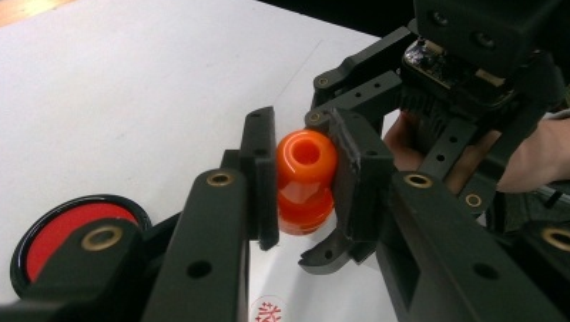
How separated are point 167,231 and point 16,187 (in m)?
0.191

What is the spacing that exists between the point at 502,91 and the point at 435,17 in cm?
4.2

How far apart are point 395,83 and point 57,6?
1.355 ft

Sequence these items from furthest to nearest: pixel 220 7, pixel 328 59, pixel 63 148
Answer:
pixel 220 7, pixel 328 59, pixel 63 148

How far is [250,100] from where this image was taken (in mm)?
298

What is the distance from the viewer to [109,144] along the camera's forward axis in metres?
0.234

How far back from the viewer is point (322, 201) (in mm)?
101

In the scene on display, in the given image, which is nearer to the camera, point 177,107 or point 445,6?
point 445,6

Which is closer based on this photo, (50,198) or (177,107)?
(50,198)

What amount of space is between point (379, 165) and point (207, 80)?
0.264 m

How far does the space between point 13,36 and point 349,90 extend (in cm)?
35.3

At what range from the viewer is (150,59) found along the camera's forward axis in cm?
31.9

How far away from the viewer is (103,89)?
276 millimetres

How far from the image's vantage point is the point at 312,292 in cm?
18.2

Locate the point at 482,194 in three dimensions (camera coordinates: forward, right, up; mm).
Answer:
(115, 73, -12)

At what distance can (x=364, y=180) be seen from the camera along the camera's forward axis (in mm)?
81

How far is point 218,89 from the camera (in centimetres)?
30.3

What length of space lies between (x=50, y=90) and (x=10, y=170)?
9.1cm

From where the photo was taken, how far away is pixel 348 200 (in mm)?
85

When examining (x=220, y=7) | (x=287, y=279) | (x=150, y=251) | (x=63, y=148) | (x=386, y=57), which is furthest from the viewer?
(x=220, y=7)

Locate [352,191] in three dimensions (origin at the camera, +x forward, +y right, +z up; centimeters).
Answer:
(8.3, 1.8, -0.8)

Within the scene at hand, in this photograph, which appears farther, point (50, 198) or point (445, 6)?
point (50, 198)

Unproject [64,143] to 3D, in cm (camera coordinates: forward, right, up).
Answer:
(22.8, -16.5, 1.3)
